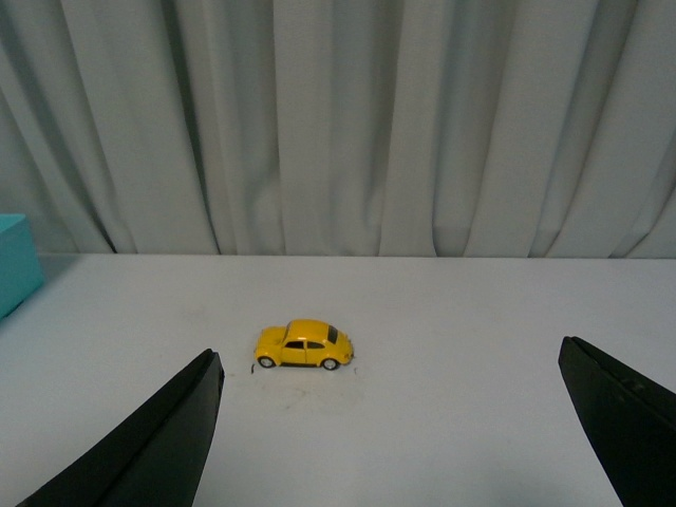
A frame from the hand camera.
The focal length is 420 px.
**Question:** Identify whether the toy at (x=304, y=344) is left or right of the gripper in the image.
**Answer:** Left.

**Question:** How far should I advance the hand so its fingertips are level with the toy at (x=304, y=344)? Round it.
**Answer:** 0.24 m.

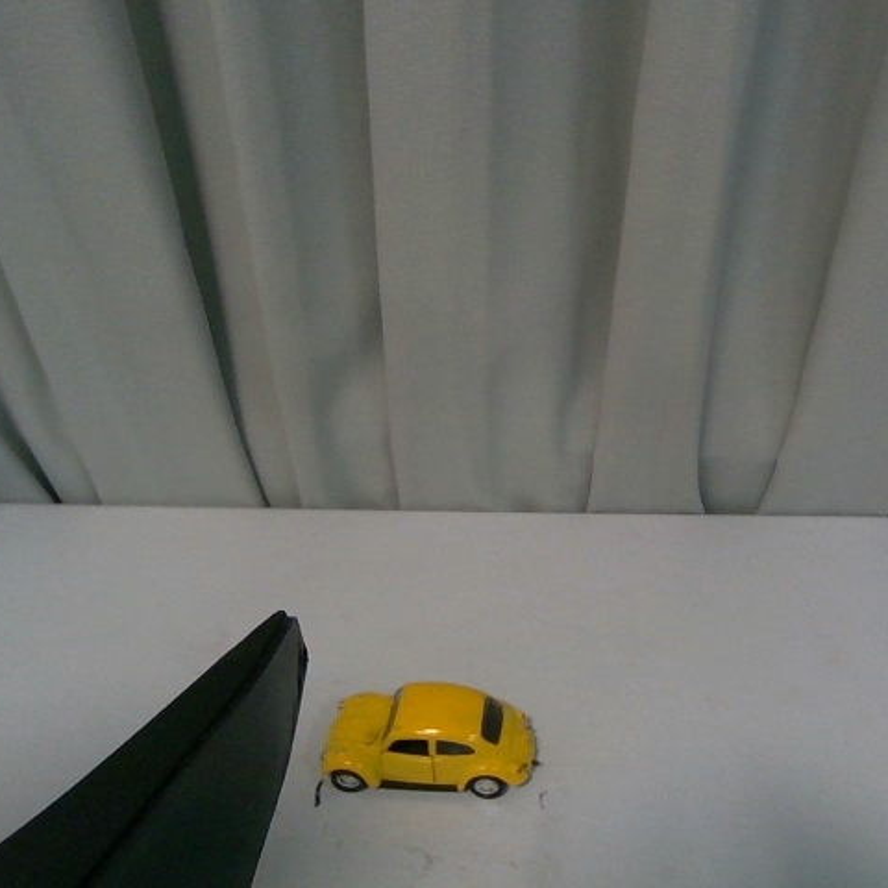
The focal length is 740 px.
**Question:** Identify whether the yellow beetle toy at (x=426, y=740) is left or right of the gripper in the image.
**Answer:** Left.

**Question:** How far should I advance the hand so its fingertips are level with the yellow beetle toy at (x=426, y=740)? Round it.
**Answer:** 0.16 m.

